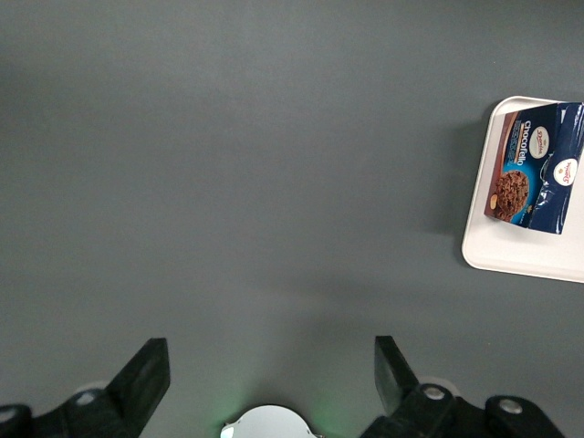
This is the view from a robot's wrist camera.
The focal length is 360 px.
* **required lateral move for the cookie box near (536, 169):** right
* **Up or down in image to aim the jaws at the cookie box near (536, 169):** up
